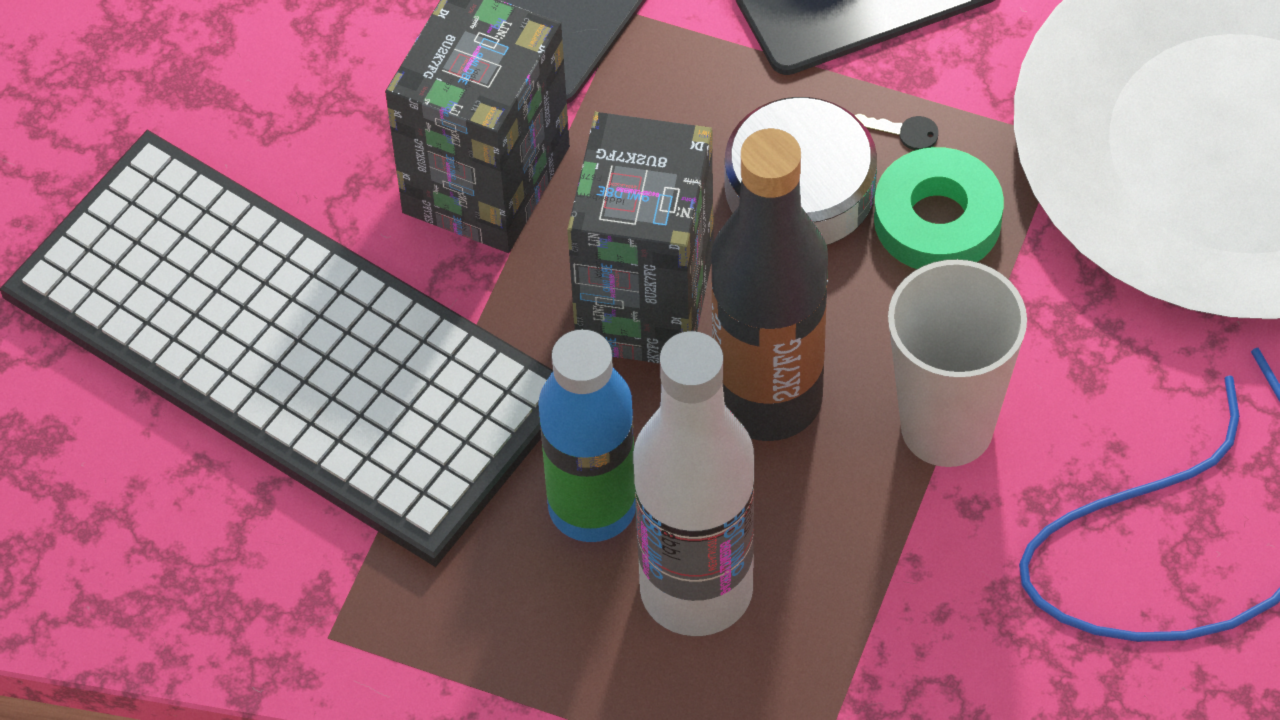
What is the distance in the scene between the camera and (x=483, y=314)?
204.7cm

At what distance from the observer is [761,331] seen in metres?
1.905

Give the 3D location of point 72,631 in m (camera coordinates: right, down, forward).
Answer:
(-0.300, 0.143, 1.950)

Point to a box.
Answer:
(479, 118)

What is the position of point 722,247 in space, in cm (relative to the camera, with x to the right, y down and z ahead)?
(4.2, -5.7, 188.4)

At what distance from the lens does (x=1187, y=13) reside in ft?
6.996

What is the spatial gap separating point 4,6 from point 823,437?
1.833ft

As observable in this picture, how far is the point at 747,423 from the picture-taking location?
1989mm

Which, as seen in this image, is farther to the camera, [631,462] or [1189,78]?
[1189,78]

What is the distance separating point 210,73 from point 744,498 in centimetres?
48.3

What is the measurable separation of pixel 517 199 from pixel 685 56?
15.7 centimetres

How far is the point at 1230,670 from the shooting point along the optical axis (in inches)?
75.70

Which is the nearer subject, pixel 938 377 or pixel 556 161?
pixel 938 377

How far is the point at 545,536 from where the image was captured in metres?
1.973

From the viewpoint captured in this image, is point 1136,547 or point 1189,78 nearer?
point 1136,547

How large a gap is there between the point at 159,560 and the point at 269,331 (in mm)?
144

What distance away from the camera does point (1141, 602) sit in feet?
6.380

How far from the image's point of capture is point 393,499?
1.968 m
